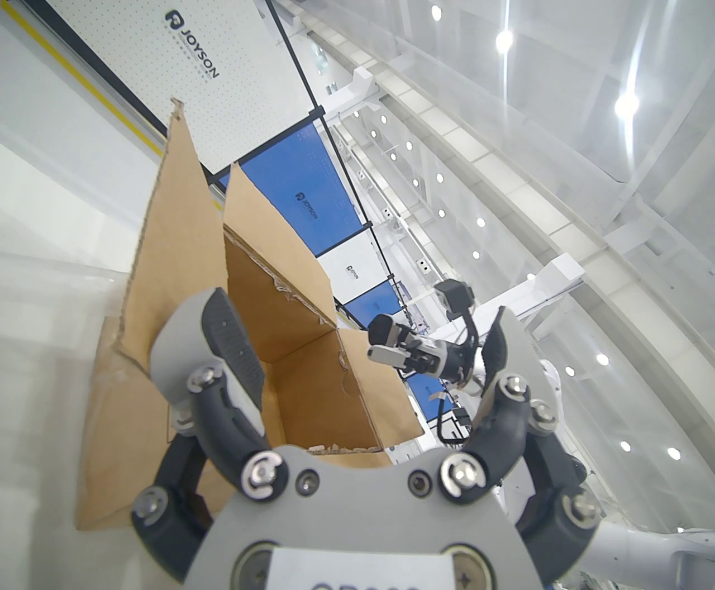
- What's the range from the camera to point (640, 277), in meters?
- Around 4.824 meters
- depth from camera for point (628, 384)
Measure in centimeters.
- Around 536.5 centimeters
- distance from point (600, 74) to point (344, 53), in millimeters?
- Around 7691 millimeters
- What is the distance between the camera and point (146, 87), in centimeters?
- Around 157.3 centimeters
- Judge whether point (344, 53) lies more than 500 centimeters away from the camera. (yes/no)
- Yes
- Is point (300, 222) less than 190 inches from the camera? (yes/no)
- Yes
